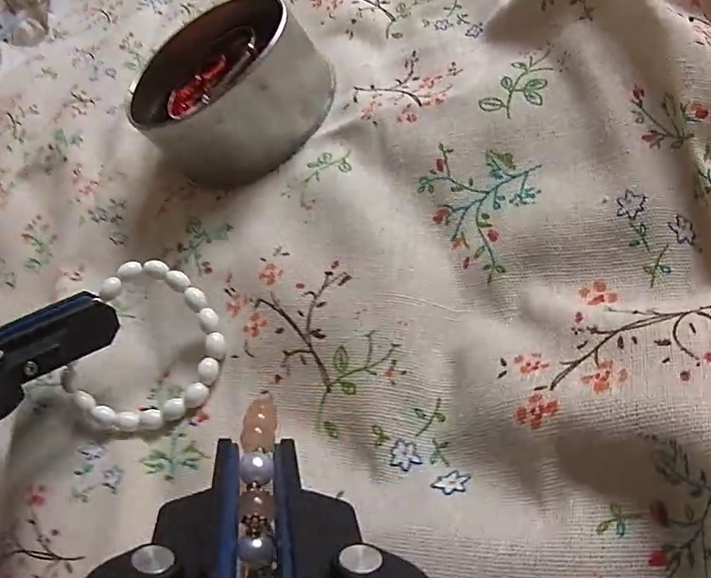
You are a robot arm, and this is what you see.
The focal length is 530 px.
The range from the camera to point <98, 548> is 147 millimeters.
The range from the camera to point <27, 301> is 290 millimeters.
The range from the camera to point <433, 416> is 145 millimeters.
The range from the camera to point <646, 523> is 94 millimeters.
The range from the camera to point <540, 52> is 192 millimeters.
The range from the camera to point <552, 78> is 184 millimeters.
